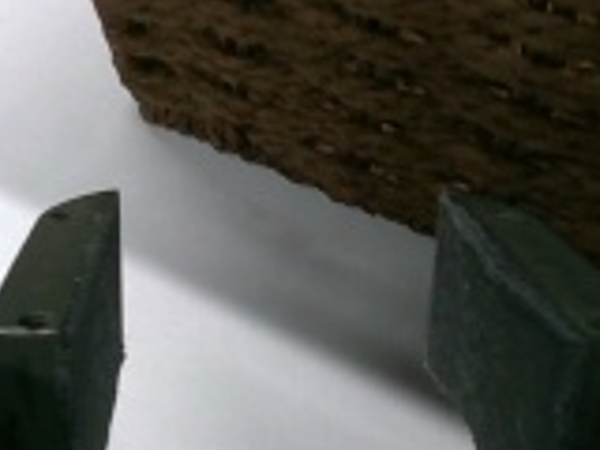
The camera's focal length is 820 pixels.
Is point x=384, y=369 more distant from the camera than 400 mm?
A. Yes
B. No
B. No
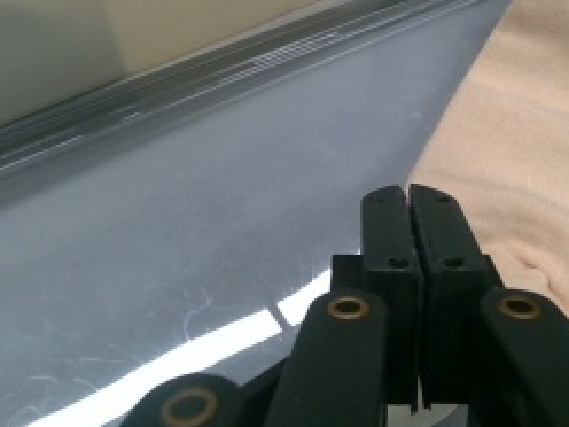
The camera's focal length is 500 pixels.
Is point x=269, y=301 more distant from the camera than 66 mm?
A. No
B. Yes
B. Yes
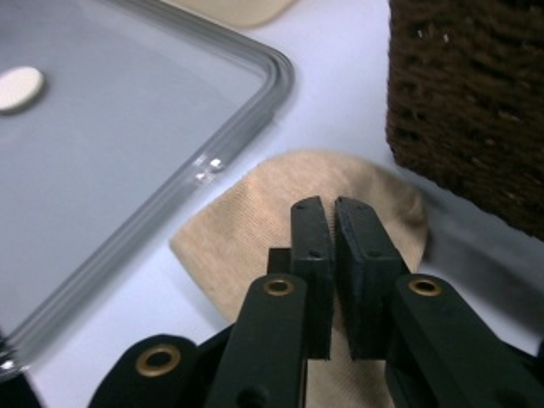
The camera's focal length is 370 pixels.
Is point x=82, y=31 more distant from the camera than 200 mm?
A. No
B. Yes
B. Yes
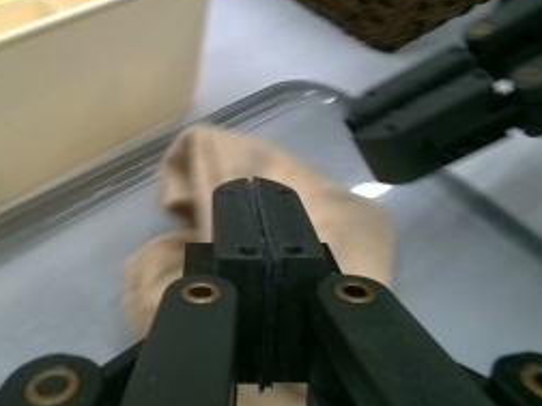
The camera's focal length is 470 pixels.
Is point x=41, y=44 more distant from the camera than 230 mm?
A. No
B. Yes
A. No
